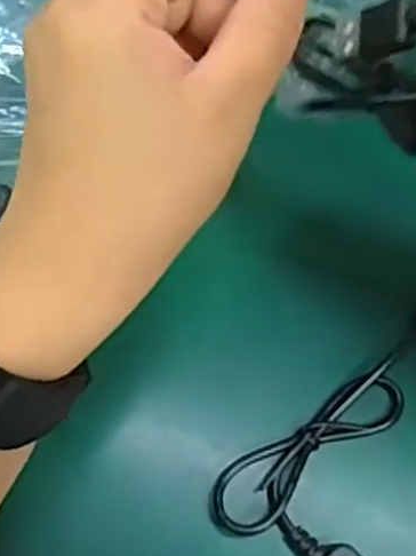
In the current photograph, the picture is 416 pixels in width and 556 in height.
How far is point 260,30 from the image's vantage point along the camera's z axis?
201 mm

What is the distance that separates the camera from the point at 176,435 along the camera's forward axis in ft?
1.061

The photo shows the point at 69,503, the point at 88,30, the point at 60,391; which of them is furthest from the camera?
the point at 69,503

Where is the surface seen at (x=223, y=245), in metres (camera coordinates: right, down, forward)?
(0.006, -0.014, 0.328)

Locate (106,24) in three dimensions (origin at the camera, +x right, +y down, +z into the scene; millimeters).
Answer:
(-25, -62, 187)

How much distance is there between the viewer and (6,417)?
206 millimetres

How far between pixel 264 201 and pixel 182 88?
0.138 metres

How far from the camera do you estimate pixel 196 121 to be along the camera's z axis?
200mm

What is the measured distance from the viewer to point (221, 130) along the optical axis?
20.4 centimetres

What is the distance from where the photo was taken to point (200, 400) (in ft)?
1.073

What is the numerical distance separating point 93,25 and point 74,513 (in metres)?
0.193

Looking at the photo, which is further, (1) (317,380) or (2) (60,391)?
(1) (317,380)

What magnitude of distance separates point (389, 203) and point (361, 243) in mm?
21

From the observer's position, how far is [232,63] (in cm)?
19.9

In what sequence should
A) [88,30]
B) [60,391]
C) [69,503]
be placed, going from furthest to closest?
[69,503]
[60,391]
[88,30]

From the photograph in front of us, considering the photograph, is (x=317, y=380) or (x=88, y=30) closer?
(x=88, y=30)

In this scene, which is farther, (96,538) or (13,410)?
(96,538)

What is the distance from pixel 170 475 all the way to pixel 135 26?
191 mm

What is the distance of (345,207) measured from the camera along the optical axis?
33.3 centimetres

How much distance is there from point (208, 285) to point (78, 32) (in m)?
0.158

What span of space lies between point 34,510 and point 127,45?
18.7 cm

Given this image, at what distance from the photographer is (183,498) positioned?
32.0 cm

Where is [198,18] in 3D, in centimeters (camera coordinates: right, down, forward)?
(-0.3, -7.5, 22.1)
